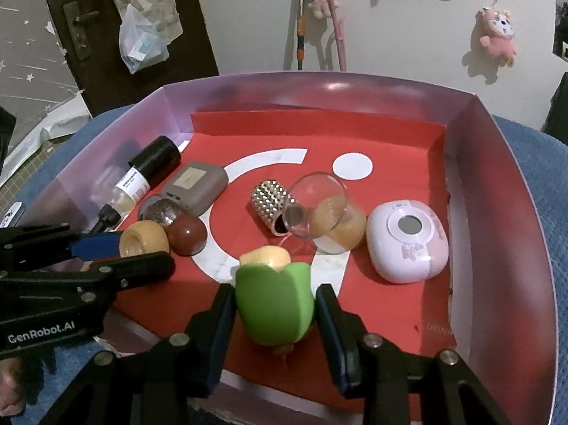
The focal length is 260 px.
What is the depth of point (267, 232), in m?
0.177
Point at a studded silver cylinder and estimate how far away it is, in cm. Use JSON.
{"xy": [267, 197], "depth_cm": 16.6}
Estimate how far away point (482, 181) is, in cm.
12.8
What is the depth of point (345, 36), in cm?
91.6
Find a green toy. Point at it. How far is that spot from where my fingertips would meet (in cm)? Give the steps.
Where the fingertips would meet: pixel (276, 297), depth ≈ 12.9 cm
Green toy: pixel (274, 301), depth ≈ 10.3 cm
Ahead = object depth − fingertip depth = 10.3 − 12.9 = -2.6 cm
Right of the fingertips ≈ -0.1 cm
Down from the fingertips ≈ -0.5 cm
Distance = √(ahead² + right² + down²) = √((-2.6)² + (-0.1)² + (-0.5)²) = 2.6 cm
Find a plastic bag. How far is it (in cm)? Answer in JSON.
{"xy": [141, 45], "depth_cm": 73.5}
